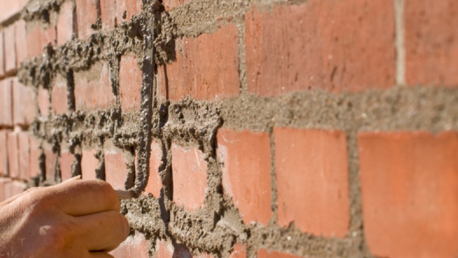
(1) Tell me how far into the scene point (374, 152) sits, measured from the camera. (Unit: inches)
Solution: It's about 24.3 inches away.
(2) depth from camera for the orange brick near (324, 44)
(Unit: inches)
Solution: About 25.5 inches from the camera.
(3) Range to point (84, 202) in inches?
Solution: I'd say 32.2 inches.
